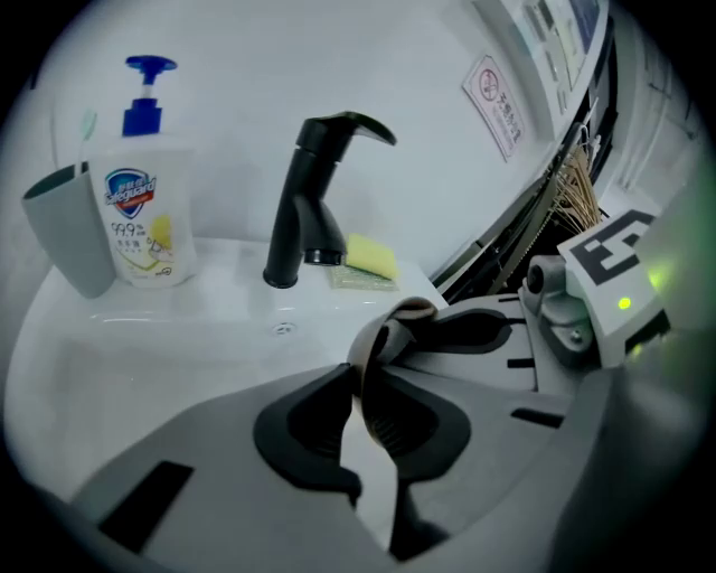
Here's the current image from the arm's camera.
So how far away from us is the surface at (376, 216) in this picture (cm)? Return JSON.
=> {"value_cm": 30.1}
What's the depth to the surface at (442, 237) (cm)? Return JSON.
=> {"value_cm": 41.3}
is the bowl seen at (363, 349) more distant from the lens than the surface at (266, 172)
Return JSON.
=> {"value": false}
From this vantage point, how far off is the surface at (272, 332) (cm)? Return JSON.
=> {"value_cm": 19.1}
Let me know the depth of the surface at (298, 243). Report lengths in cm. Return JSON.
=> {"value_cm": 16.6}
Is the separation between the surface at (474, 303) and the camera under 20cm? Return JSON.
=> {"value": true}
